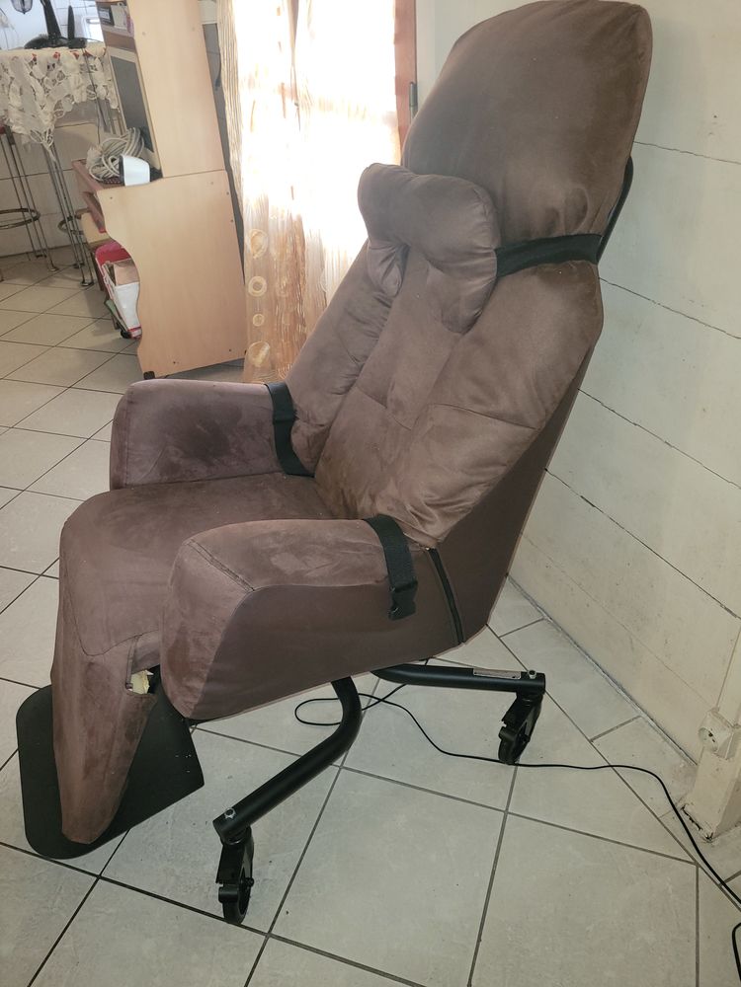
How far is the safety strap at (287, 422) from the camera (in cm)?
154.2
